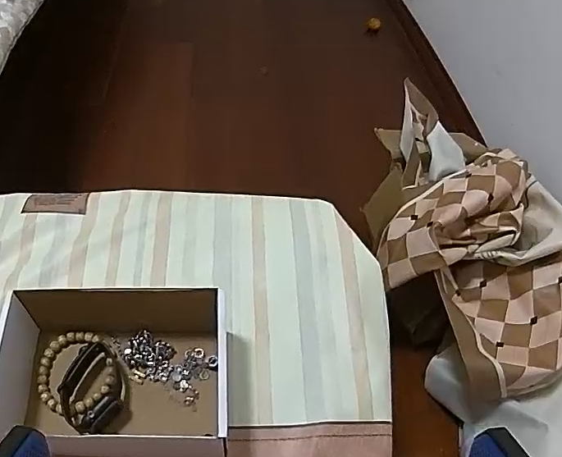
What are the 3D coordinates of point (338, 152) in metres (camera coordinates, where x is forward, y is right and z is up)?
(1.279, 0.146, 0.196)

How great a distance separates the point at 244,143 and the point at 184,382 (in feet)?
3.039

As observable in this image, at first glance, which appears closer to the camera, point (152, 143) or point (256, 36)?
point (152, 143)

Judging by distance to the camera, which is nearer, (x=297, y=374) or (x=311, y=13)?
(x=297, y=374)

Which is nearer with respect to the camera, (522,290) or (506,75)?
(522,290)

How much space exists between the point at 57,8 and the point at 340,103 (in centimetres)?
120.0

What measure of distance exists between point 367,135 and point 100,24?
104.0 cm

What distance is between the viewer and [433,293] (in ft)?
2.690

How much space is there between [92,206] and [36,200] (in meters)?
0.069

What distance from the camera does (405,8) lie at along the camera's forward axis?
1.698 meters

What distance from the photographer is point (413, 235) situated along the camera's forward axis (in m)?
0.765

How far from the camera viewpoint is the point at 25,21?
90.7cm

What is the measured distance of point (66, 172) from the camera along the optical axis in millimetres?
1162

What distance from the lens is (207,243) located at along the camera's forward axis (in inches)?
19.65

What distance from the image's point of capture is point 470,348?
681mm

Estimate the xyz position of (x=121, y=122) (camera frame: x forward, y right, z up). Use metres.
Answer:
(1.289, -0.420, 0.290)

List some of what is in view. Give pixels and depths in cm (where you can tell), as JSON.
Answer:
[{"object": "dark band", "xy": [96, 386]}, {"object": "cloth-covered table", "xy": [312, 321], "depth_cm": 45.3}, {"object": "wooden bead bracelet", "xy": [51, 366]}, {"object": "shallow cardboard box", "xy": [2, 358], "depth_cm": 34.0}, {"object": "silvery chain", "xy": [168, 362]}]

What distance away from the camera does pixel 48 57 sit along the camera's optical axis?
1487mm
